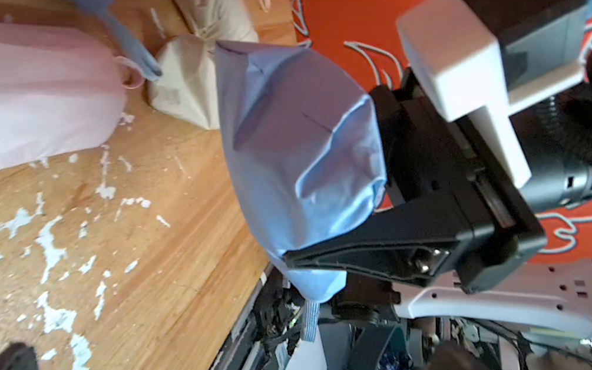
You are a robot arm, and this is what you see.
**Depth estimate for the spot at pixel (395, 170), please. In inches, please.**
I'd estimate 9.5in.

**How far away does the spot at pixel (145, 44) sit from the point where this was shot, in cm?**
30.2cm, roughly.

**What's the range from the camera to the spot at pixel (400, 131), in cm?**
23.0cm, roughly.

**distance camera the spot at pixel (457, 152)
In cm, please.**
The depth is 20.6cm.

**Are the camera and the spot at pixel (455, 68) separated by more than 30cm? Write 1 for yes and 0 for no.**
0

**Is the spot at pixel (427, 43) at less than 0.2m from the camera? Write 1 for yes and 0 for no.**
1

